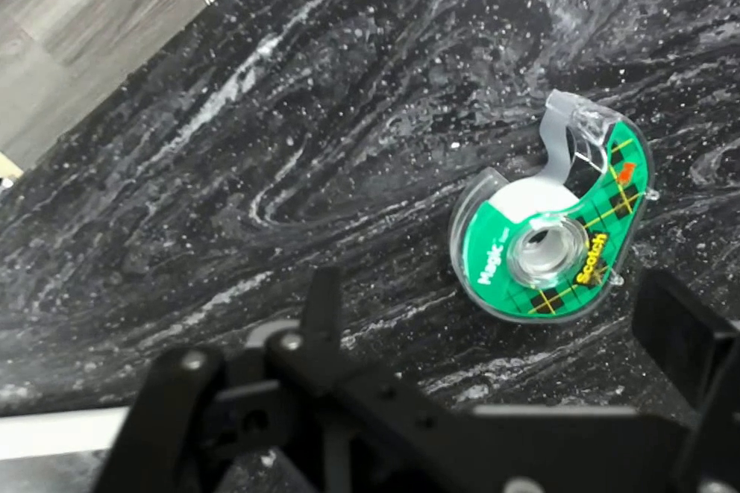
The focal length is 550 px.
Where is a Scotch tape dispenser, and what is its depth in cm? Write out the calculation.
Position in the image: (539, 238)
Opposite edges: (480, 304), (638, 130)
Span in pixels = √((638 − 480)² + (304 − 130)²) = 235 px
Real span ≈ 9.2 cm
Distance from the camera = focal length × real span / span in pixels = 550 × 9.2 / 235 = 21.5 cm
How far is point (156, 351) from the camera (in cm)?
25.3
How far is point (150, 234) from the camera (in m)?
0.229
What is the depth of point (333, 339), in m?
0.125
